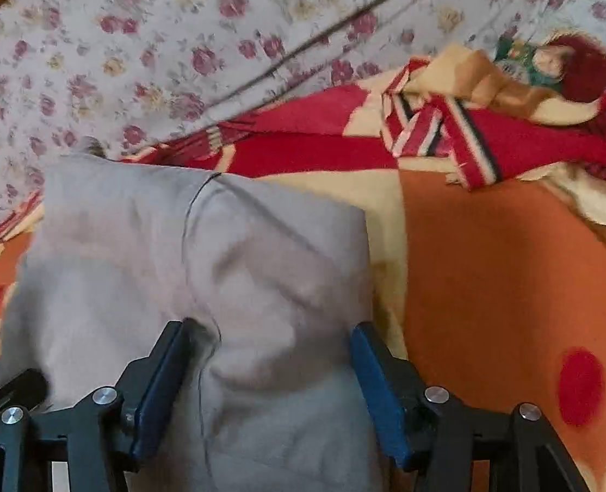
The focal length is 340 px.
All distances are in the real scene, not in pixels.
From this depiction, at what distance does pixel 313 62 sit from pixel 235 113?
87 mm

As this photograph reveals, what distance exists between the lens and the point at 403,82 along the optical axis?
23.5cm

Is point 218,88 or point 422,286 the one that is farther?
point 218,88

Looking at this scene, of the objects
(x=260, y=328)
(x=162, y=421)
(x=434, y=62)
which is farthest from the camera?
(x=434, y=62)

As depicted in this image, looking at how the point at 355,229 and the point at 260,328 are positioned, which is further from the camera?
the point at 355,229

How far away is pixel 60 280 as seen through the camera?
14.0cm

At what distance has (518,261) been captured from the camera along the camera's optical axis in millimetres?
137

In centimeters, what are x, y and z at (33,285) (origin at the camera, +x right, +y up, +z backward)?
(-14.6, -2.2, -14.0)

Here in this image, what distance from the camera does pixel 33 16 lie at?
237mm

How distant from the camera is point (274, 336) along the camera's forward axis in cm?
10.9

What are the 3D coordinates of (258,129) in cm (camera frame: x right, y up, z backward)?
(-3.8, 10.3, -28.2)

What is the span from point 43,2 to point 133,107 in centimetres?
21.3

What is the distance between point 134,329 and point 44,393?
73mm

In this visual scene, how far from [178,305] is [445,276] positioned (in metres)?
0.118

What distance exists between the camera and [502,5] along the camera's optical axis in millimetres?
210

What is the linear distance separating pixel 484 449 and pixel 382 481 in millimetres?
39

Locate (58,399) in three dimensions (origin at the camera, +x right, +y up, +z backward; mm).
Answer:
(-116, -76, -118)

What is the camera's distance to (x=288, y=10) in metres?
0.239

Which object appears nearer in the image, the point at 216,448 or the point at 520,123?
the point at 216,448

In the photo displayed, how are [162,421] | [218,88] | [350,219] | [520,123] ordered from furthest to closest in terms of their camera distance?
1. [218,88]
2. [520,123]
3. [350,219]
4. [162,421]

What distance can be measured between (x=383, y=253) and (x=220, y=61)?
227 mm

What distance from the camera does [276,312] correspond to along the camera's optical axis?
0.368 ft

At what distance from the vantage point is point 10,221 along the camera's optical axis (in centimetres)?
36.9
